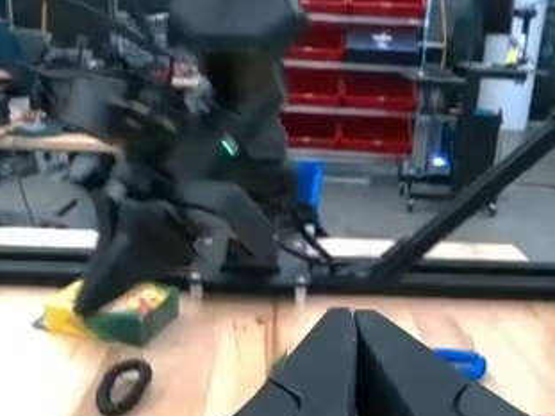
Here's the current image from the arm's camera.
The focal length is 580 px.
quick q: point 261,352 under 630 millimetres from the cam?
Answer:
yes
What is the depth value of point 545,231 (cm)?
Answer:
about 310.9 centimetres
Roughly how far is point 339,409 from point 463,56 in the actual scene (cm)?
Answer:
about 397.7 centimetres
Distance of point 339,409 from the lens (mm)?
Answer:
about 66 millimetres
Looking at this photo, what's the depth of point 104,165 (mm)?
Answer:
about 405 millimetres
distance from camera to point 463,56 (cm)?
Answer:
about 372.7 centimetres
